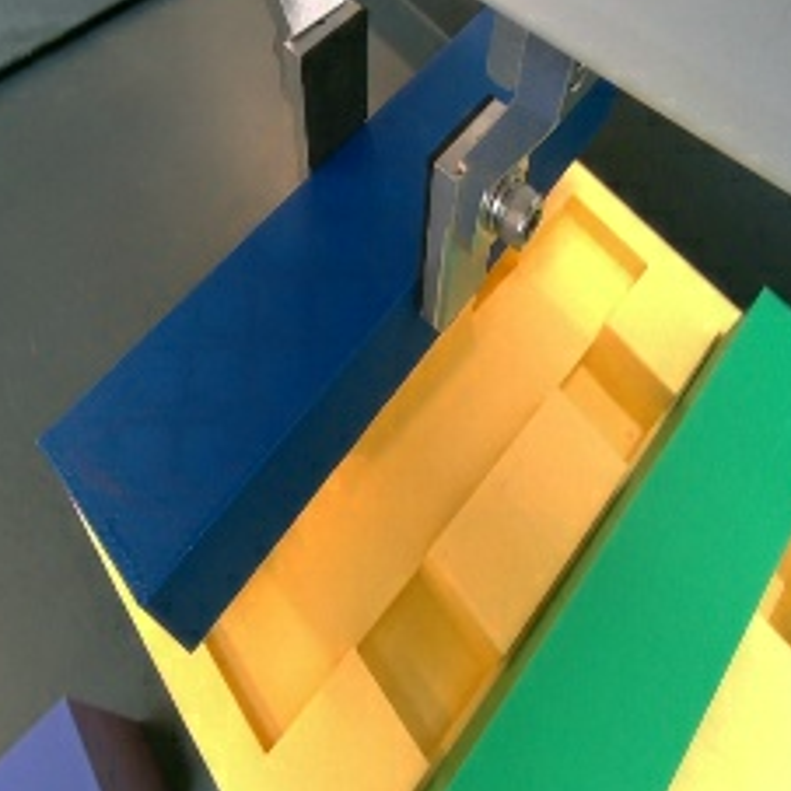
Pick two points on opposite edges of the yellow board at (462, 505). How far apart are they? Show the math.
Physical span ≈ 22.9 cm
Opposite edges: (193, 738), (712, 289)
Span in pixels = √((712 - 193)² + (738 - 289)²) = 686 px
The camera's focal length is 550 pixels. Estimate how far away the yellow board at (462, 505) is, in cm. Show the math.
Distance from the camera = focal length × physical span / span in pixels = 550 × 22.9 / 686 = 18.4 cm
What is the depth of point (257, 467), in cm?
11.4
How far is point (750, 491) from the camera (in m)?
0.161
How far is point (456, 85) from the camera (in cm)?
16.7
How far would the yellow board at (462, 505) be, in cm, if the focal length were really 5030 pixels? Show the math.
Distance from the camera = focal length × physical span / span in pixels = 5030 × 22.9 / 686 = 167.9 cm
